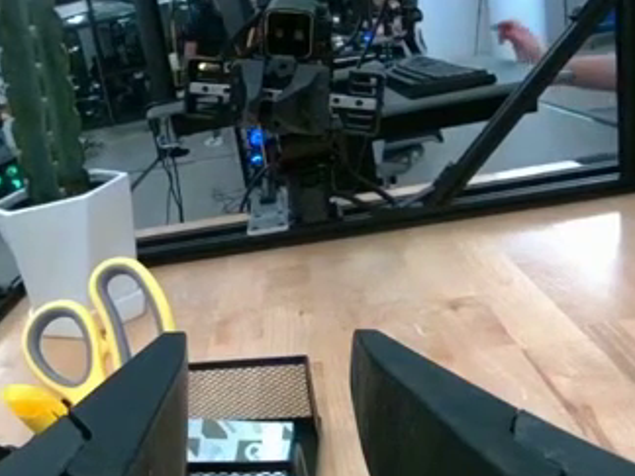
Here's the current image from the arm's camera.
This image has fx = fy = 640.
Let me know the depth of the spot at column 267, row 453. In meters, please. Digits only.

0.381

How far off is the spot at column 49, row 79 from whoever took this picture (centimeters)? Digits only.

55.5

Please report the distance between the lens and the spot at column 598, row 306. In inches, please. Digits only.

21.0

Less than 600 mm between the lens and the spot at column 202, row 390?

yes

